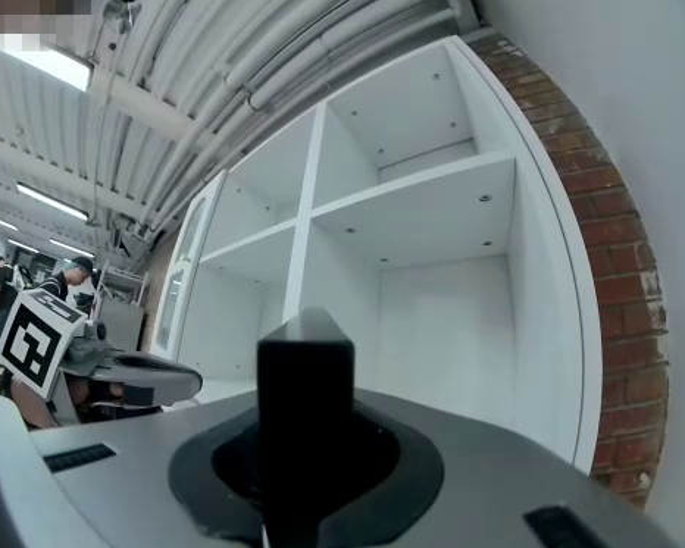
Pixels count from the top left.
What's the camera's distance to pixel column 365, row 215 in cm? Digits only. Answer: 29.1
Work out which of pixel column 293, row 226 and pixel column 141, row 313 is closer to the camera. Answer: pixel column 293, row 226
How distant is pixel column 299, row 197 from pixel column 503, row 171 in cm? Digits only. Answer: 64.5
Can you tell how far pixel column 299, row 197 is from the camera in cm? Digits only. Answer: 73.2
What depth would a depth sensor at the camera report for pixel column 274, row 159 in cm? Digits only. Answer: 56.9
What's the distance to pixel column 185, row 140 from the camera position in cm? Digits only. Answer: 109.2
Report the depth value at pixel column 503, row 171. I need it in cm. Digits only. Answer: 19.1
